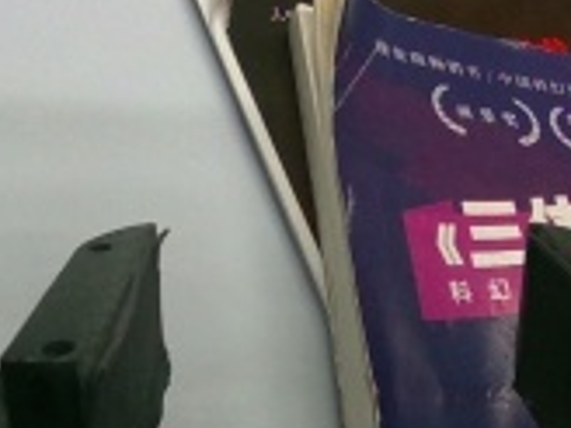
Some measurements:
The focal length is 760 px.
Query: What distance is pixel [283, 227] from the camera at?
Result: about 16.3 cm
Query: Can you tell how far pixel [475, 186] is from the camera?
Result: about 16.9 cm
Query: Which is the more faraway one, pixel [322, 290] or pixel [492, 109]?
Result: pixel [492, 109]
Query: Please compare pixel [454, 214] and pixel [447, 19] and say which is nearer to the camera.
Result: pixel [454, 214]
